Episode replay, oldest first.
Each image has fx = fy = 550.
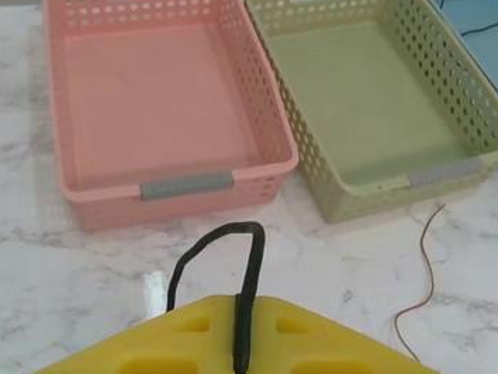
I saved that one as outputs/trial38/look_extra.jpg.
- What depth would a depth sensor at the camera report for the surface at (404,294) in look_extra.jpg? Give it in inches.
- 20.7 in.
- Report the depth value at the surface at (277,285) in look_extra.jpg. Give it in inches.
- 20.3 in.
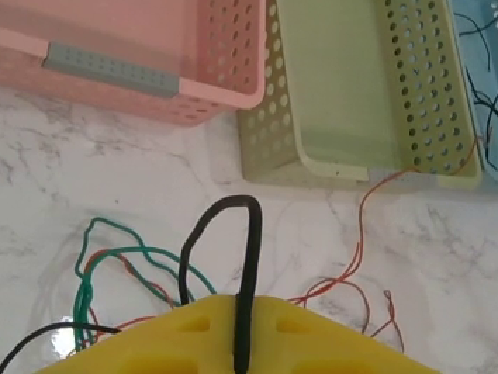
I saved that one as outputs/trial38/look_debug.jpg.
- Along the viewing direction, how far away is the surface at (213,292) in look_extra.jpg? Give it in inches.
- 19.9 in.
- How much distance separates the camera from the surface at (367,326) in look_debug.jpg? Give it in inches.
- 18.9 in.
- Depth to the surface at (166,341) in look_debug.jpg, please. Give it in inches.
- 3.0 in.
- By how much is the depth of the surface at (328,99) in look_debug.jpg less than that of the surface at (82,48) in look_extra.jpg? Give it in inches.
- 4.6 in.
